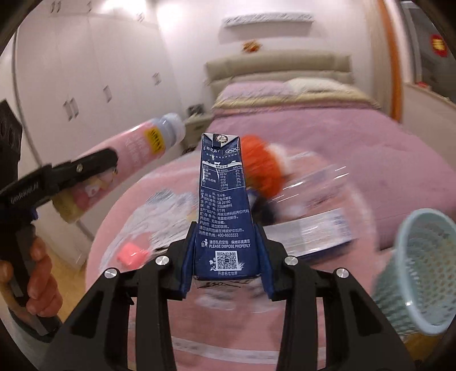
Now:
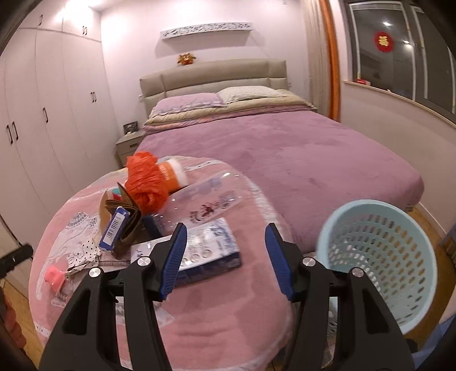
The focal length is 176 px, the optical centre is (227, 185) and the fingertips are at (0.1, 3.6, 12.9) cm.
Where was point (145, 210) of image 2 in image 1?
[260, 194]
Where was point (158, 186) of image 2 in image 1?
[274, 171]
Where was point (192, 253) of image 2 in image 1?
[316, 238]
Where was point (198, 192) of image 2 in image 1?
[309, 180]
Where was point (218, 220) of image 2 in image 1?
[336, 210]
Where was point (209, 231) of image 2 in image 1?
[328, 218]
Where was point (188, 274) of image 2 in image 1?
[313, 256]
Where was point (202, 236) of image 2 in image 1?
[323, 222]
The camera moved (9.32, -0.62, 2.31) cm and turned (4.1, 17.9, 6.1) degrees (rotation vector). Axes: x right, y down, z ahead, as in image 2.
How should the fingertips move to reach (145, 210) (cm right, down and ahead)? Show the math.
In image 1: (260, 194)
Lens distortion: too large to triangulate
Estimated depth ≈ 25.1 cm
Right of the camera ≈ -12.8 cm
Down from the camera ≈ 3.9 cm
From the fingertips = (right, down, depth) - fingertips = (-12.8, 3.9, 25.1) - (0.1, 3.6, 12.9) = (-12.9, 0.3, 12.2) cm
Is that point where the fingertips would close? no
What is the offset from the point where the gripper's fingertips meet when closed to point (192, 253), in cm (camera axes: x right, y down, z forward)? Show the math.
In image 1: (316, 238)
Lens distortion: too large to triangulate
Estimated depth ≈ 18.6 cm
Right of the camera ≈ -4.0 cm
Down from the camera ≈ 7.7 cm
From the fingertips = (right, down, depth) - fingertips = (-4.0, 7.7, 18.6) - (0.1, 3.6, 12.9) = (-4.1, 4.1, 5.7) cm
Is that point where the fingertips would close? no
